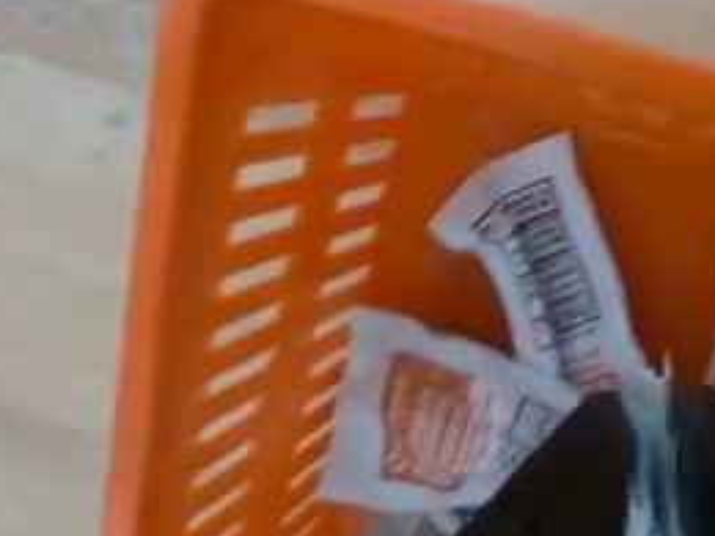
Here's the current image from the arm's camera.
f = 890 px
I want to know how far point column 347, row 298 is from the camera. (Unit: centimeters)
14.9cm
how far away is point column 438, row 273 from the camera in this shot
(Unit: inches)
6.0in
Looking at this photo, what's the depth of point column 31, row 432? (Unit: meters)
0.198m
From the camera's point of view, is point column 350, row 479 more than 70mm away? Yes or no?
yes
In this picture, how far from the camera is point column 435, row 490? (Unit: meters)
0.147m
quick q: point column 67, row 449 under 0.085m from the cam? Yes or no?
no
